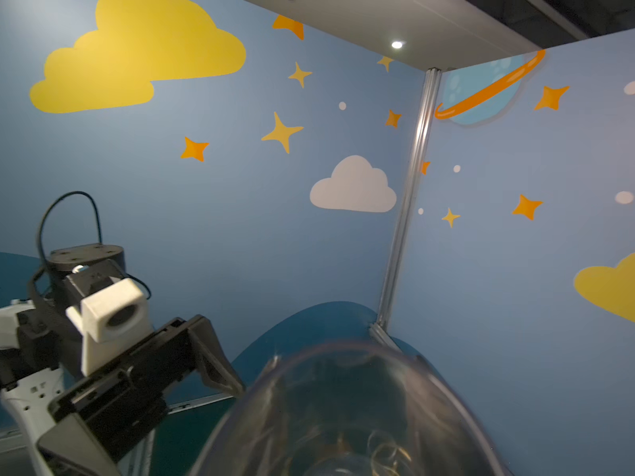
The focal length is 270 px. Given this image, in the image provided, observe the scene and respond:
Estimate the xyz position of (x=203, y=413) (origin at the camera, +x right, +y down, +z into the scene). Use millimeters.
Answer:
(-288, 420, 750)

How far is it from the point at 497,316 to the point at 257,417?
2.391 feet

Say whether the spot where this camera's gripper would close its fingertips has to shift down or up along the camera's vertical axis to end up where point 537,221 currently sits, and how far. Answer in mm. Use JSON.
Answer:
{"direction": "up", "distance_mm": 76}

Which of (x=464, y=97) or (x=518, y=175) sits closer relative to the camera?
(x=518, y=175)

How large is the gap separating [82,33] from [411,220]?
35.62 inches

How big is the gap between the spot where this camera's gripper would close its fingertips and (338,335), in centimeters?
92.8

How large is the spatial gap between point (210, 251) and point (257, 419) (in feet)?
2.28

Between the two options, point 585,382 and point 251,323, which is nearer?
point 585,382

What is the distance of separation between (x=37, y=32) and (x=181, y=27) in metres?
0.23

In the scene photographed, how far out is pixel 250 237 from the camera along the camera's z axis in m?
0.75

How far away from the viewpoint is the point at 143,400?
0.822ft

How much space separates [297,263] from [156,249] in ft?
1.17

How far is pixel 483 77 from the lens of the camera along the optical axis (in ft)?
2.10

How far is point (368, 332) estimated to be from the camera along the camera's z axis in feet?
3.39

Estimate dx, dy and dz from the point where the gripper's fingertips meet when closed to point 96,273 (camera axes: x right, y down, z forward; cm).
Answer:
(-19.2, -1.6, 14.8)

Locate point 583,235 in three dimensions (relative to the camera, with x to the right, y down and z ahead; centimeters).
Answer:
(50.8, -0.5, 46.8)

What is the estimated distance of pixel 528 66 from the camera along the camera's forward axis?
1.769 ft

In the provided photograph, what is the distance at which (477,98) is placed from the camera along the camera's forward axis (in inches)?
25.99

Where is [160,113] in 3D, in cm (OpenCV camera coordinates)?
(-33.4, -25.1, 58.5)

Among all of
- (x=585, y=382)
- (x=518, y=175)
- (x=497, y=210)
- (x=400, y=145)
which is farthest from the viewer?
(x=400, y=145)

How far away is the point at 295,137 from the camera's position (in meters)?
0.70

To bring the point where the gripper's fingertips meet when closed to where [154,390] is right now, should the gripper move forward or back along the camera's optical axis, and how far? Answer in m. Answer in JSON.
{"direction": "forward", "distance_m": 0.157}

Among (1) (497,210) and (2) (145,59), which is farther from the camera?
(1) (497,210)

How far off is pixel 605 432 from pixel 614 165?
0.45m

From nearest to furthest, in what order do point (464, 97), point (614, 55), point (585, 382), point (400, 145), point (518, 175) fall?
point (614, 55)
point (585, 382)
point (518, 175)
point (464, 97)
point (400, 145)

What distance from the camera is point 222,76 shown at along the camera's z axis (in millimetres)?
602

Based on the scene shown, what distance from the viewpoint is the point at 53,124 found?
53.6 centimetres
